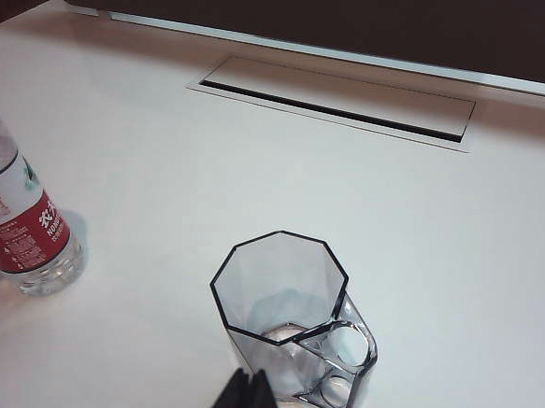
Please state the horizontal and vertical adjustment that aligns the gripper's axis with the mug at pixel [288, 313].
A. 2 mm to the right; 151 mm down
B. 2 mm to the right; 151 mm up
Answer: A
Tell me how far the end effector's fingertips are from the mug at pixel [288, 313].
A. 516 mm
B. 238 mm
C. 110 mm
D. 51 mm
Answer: B
